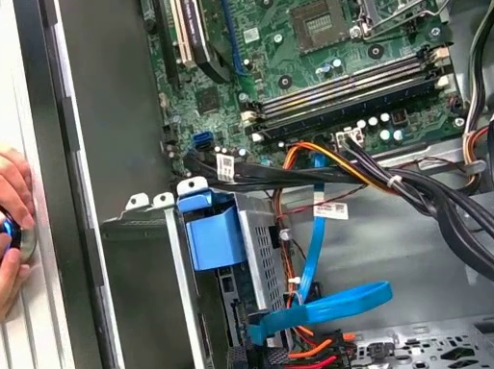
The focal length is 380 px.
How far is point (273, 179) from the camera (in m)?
0.27
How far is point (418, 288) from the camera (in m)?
0.31
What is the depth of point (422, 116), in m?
0.29
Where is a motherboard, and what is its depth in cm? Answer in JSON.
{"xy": [266, 66], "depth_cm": 33.4}
